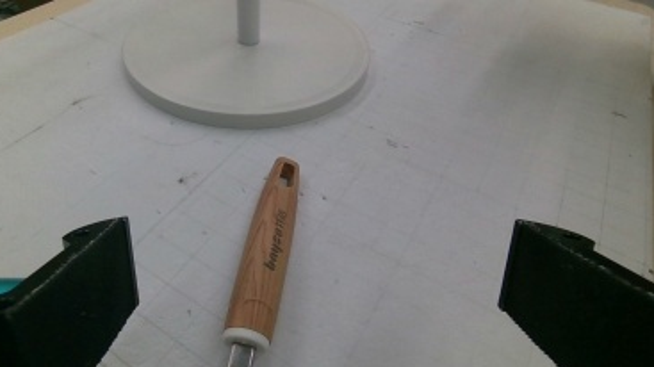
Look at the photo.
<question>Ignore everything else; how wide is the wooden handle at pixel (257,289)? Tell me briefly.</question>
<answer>In reality, the wooden handle at pixel (257,289) is 2.2 cm wide.</answer>
